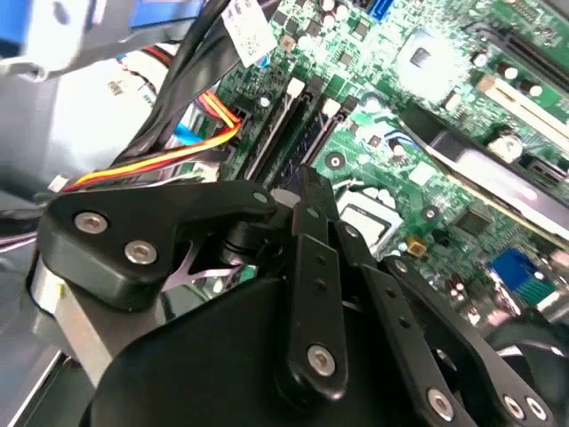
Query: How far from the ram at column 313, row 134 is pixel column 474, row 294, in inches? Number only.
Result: 6.9
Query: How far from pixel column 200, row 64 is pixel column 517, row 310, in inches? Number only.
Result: 10.1
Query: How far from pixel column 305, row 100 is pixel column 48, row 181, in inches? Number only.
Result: 7.5
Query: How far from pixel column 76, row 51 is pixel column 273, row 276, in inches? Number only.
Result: 2.7
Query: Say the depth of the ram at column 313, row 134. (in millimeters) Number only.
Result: 193
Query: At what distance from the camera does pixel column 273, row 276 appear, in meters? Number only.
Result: 0.093
